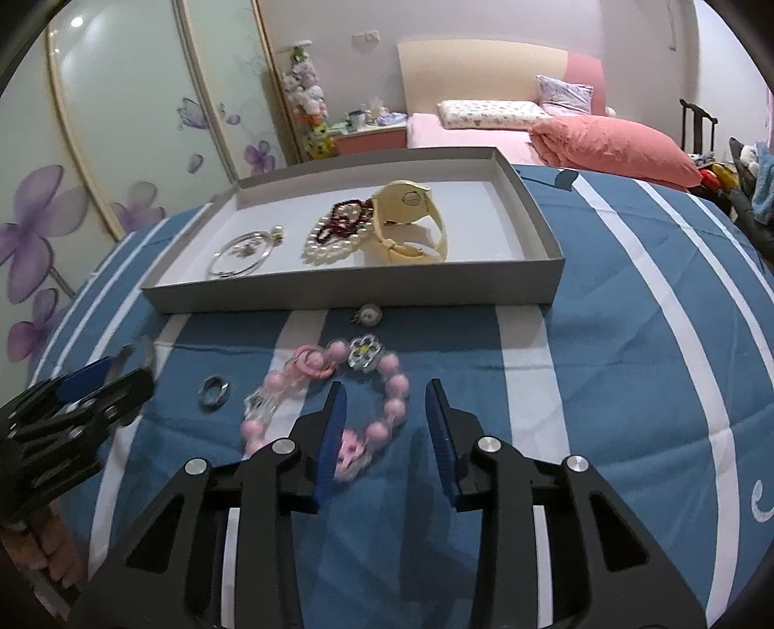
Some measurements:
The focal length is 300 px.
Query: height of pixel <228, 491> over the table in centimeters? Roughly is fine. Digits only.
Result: 6
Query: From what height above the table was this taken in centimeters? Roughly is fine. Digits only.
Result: 13
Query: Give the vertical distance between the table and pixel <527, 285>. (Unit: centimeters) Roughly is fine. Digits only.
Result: 2
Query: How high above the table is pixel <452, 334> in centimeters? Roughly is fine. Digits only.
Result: 0
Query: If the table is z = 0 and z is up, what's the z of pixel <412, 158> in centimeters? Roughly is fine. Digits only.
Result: 2
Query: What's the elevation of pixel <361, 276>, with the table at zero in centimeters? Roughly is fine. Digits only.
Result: 3
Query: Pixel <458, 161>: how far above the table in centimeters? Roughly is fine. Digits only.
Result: 2
